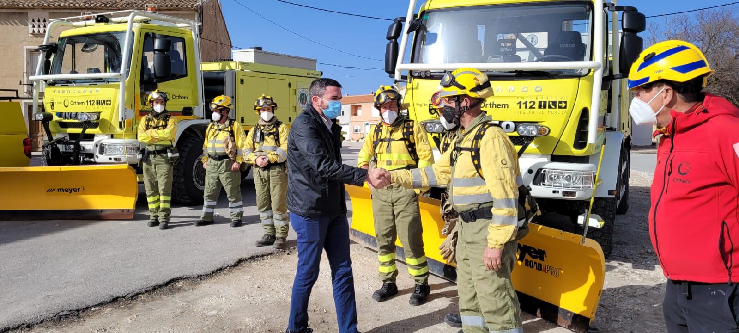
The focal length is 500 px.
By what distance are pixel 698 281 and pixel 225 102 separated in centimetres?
607

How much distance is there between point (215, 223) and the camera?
7.39 meters

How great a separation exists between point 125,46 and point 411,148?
17.8 ft

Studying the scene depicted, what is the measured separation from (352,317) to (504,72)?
2.80 metres

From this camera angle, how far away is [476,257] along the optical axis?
2959 mm

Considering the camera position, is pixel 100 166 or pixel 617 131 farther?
pixel 100 166

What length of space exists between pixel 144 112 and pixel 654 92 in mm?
7434

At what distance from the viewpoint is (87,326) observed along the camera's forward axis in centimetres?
373

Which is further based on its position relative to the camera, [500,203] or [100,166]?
[100,166]

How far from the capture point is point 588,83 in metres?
4.59

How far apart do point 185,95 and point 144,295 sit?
4853mm

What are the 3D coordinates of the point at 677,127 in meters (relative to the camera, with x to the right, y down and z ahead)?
(1.27, -0.16, 2.06)

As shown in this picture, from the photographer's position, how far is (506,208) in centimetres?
277

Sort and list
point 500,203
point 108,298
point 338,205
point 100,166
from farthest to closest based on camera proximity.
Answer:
point 100,166, point 108,298, point 338,205, point 500,203

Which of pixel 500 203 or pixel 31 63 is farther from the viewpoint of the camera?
pixel 31 63

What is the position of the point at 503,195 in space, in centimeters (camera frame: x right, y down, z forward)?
(74, 16, 277)

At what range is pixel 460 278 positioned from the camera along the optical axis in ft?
10.3

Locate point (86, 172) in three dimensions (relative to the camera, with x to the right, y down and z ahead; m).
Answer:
(-4.08, 0.09, 7.22)

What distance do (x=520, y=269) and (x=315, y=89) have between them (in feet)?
7.19

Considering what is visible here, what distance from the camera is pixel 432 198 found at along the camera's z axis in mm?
4953

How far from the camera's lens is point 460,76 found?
9.82 feet

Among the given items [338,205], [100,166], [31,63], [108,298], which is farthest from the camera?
[31,63]

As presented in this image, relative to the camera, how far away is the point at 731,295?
1.98 metres
